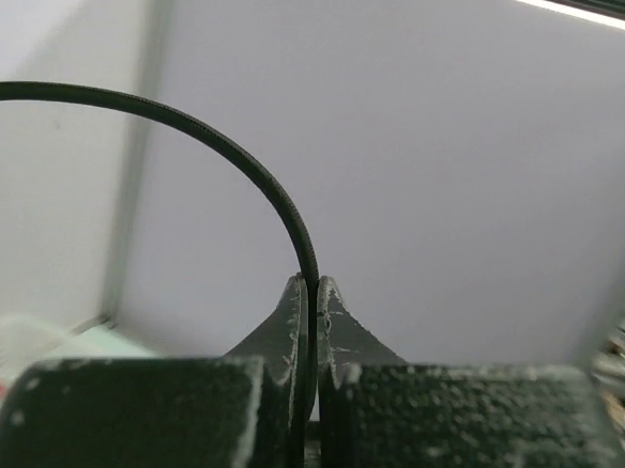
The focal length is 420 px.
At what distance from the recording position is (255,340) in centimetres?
9.0

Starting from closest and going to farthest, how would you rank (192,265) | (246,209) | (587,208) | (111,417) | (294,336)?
1. (111,417)
2. (294,336)
3. (587,208)
4. (246,209)
5. (192,265)

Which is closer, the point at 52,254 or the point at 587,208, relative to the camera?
the point at 587,208

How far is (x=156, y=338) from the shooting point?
1.085 meters

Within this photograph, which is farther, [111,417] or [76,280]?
[76,280]

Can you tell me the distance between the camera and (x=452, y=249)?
81.3cm

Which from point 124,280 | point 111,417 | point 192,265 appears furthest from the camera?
point 124,280

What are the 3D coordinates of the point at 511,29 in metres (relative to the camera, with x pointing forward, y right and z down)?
(0.697, 0.335, -0.346)

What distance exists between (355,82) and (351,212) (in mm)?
250

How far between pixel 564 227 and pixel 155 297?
92.3cm

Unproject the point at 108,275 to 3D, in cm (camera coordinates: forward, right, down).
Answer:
(105.7, -51.5, 10.4)

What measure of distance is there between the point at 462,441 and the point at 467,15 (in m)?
0.825

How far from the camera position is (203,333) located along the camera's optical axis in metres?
1.036

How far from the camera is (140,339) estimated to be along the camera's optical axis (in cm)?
107.8

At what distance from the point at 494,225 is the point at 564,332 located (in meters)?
0.248

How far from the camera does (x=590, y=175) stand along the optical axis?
717 millimetres

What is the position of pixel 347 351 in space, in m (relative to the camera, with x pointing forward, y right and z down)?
(0.082, 0.007, 0.023)

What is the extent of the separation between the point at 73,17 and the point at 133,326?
0.727m

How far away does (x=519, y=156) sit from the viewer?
74.1cm

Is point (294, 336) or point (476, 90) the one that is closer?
point (294, 336)

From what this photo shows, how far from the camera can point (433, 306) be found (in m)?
0.850

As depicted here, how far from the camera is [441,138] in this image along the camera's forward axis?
2.531ft

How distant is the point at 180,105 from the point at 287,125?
0.825 feet
